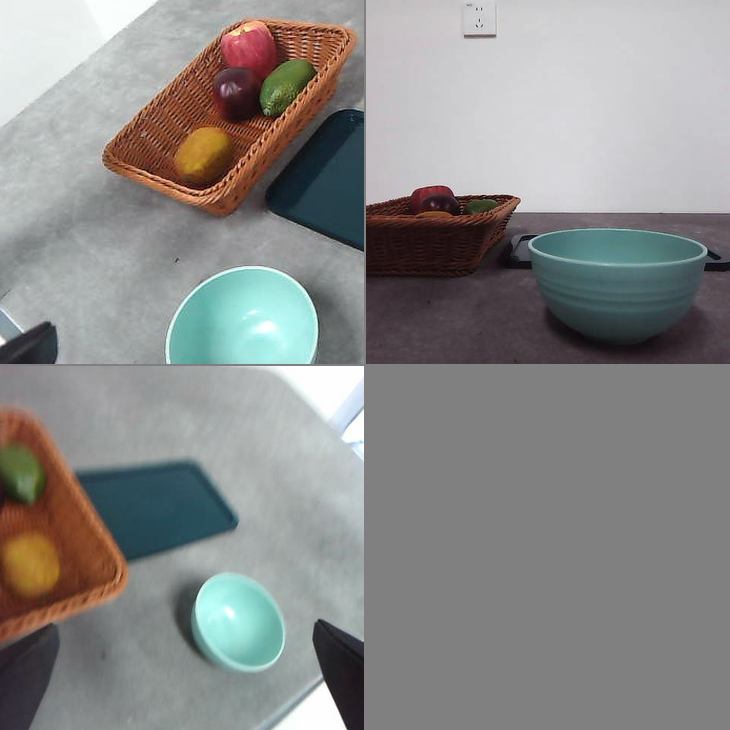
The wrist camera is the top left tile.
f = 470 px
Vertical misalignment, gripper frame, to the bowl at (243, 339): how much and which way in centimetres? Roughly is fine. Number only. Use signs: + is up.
-17

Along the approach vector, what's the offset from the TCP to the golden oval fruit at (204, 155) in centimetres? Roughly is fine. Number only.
40

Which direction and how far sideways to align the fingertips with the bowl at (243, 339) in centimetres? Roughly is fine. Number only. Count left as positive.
-1

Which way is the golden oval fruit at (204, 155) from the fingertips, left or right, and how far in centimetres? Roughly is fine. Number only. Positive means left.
3

